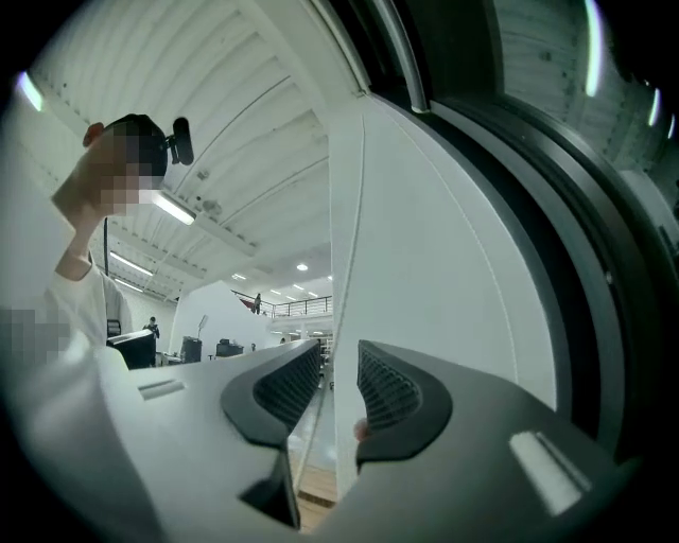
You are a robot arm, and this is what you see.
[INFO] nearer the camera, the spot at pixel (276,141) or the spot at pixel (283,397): the spot at pixel (283,397)
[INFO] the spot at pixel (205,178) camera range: 1.202 metres
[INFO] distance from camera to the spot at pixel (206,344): 3.262 metres
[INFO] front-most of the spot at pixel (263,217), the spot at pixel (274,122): the spot at pixel (274,122)
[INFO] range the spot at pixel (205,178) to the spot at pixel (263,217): 0.782 metres
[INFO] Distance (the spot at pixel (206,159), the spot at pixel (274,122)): 0.740 metres
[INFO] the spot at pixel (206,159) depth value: 1.039 metres
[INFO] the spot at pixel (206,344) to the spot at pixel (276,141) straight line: 4.833 metres
